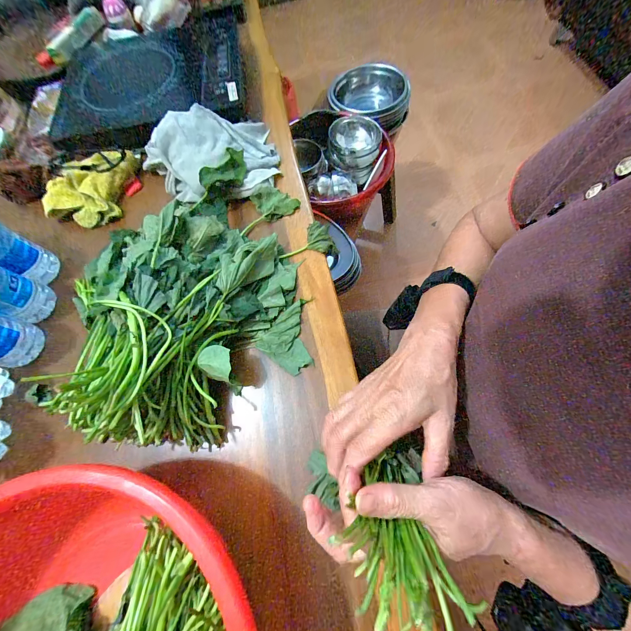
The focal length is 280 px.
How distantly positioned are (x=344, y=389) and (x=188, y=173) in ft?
1.34

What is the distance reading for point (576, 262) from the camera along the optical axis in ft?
0.65

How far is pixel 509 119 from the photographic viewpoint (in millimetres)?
1494

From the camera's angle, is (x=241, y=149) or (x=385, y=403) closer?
(x=385, y=403)

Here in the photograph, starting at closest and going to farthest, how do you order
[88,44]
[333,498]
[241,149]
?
[333,498]
[241,149]
[88,44]

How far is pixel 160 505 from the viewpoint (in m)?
0.22

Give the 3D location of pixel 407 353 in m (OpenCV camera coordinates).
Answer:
(0.087, 0.036, 0.265)

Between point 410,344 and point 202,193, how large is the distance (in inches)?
15.39

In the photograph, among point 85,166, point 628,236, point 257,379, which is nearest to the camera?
point 628,236

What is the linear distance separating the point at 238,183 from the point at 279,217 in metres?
0.08

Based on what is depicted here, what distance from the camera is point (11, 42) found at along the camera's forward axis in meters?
0.72

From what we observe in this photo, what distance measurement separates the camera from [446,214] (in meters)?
1.27

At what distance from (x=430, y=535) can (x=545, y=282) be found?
7.81 inches

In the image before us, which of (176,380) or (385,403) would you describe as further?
(176,380)

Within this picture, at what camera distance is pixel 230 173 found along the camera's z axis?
17.32 inches

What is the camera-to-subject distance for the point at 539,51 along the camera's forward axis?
1.39 meters

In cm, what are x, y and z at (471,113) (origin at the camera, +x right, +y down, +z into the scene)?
(82.5, -107.2, 149.3)

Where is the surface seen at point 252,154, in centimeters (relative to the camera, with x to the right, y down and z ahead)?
(-10.5, -27.0, 47.1)

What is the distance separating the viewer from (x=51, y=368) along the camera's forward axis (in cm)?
42.2

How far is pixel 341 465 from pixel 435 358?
0.12 metres

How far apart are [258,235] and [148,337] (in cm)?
22.5

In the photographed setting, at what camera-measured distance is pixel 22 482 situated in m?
0.24
